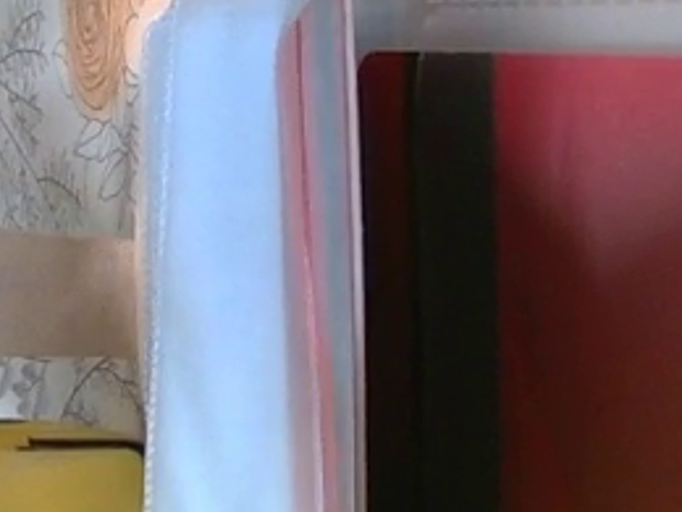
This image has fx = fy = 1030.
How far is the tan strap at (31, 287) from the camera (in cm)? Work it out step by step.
Actual size ~ 2.0 cm
Endpoints: (30, 356), (33, 233)
Size in the image = sqrt((33 - 30)**2 + (356 - 233)**2) = 123 px
Distance = focal length * actual size / size in the image = 1030 * 2.0 / 123 = 16.7 cm
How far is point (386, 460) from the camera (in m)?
0.106
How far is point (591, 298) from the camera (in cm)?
8.4
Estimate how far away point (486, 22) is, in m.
0.093
